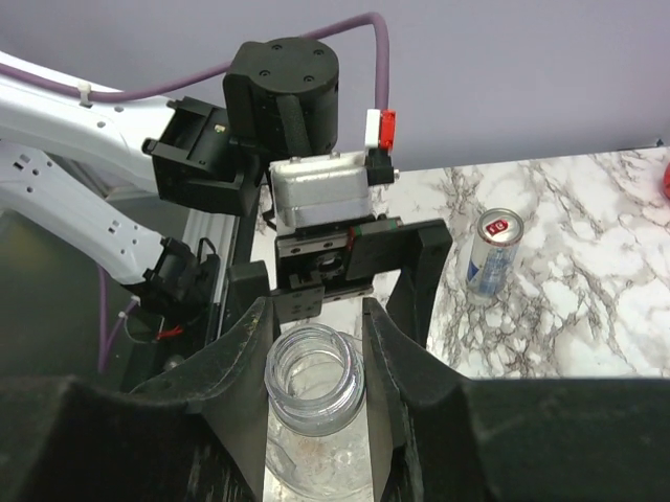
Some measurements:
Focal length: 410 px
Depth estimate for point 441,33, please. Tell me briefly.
22.4 in from the camera.
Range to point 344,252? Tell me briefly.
About 10.4 in from the camera.
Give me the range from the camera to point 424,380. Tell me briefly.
Estimated at 3.0 in.
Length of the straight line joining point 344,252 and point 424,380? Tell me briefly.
My estimate is 7.5 in.
